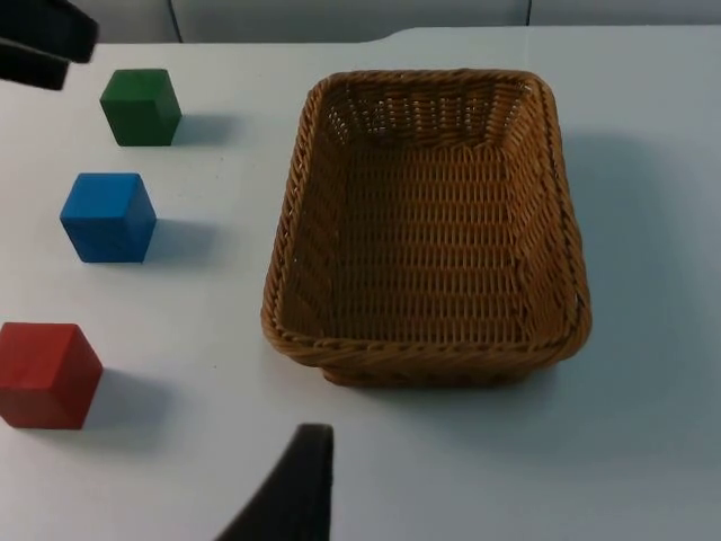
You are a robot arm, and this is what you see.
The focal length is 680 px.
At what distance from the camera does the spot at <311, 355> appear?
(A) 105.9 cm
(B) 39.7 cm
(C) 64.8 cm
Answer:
(B)
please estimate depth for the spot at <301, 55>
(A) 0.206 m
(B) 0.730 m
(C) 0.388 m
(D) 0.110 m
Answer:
(B)
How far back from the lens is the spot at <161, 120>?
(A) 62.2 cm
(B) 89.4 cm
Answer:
(A)
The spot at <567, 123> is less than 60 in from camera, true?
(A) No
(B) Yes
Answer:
(B)
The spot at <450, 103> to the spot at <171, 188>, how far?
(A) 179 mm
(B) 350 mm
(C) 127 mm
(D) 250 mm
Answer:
(D)
